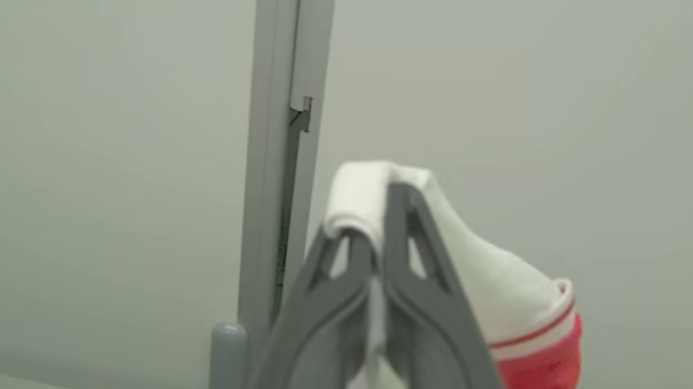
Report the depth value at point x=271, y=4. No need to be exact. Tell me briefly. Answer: About 52cm.
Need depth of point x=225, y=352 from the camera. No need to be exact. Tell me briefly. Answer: 66cm.
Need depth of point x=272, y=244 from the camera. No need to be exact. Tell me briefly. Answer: I'd say 61cm.
